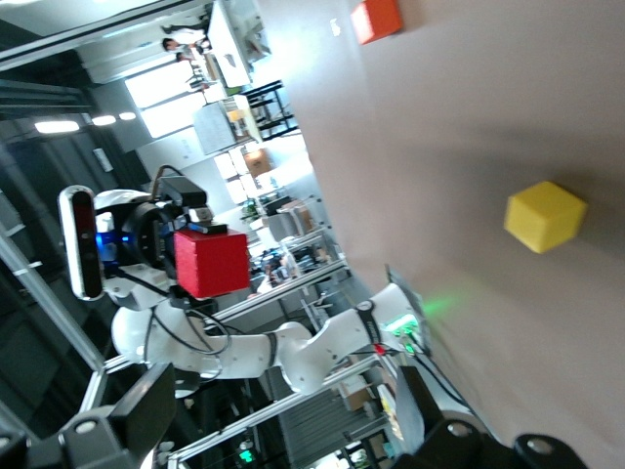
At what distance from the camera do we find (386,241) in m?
1.064

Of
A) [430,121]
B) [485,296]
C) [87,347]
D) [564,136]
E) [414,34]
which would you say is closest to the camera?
[564,136]

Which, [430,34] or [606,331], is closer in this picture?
[606,331]

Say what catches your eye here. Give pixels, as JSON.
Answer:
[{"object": "red block", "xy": [211, 263]}]

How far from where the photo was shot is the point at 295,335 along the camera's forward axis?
103.8 centimetres

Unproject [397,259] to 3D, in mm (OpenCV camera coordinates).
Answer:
(224, 63, 1020)

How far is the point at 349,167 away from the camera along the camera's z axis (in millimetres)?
1102

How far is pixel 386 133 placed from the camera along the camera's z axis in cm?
77.0

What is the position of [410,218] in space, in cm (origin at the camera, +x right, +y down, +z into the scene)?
(20.9, -3.9, 82.6)

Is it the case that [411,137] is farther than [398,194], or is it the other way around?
[398,194]

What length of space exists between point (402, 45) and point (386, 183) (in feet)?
1.144

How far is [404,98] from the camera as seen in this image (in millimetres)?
640

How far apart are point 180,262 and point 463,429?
1.036 feet

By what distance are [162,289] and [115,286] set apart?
0.055m

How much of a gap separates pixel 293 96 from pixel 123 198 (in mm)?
1114

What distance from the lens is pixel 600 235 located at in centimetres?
37.9

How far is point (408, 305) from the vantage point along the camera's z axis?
1.064 meters

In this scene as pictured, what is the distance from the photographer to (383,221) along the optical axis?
1.007 m
